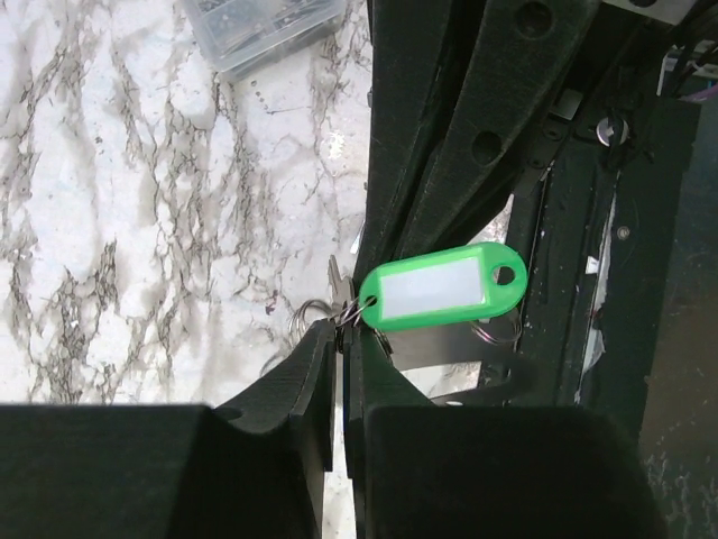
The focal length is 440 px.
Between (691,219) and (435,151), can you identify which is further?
(691,219)

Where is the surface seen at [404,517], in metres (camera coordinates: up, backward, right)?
(-0.016, -0.029, 0.003)

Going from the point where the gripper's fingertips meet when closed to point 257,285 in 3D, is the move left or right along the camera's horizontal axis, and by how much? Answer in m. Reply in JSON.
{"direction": "left", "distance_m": 0.096}

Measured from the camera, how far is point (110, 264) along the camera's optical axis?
1.427 ft

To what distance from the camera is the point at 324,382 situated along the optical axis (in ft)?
0.34

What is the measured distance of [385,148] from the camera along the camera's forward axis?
131mm

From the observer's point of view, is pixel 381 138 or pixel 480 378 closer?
pixel 381 138

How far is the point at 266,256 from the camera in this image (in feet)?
1.41

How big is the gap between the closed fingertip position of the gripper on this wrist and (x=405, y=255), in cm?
3.3

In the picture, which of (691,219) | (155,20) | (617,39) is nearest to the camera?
(617,39)

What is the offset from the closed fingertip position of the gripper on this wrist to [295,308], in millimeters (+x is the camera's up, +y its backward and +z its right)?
(-13, -278, -58)

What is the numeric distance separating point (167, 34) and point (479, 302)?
47.0 cm

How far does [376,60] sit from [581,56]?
0.06 meters

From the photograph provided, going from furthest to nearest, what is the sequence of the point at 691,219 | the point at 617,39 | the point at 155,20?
1. the point at 155,20
2. the point at 691,219
3. the point at 617,39

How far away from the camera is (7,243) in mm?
440

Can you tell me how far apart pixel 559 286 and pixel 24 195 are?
540mm

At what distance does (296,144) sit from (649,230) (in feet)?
1.15

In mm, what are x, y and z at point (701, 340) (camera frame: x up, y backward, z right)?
(-62, -409, 319)

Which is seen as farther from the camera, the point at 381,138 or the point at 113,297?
the point at 113,297

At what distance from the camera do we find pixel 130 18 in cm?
44.6

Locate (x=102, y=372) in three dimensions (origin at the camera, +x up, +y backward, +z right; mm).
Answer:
(-96, -430, -257)

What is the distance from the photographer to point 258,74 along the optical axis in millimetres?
438

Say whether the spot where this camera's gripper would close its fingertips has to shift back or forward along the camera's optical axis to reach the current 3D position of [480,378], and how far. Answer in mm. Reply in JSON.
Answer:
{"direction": "forward", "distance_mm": 269}

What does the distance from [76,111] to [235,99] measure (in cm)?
16.4

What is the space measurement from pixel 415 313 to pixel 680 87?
454 millimetres

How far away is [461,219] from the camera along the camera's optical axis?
0.535 ft

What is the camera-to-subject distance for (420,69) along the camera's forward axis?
113 millimetres
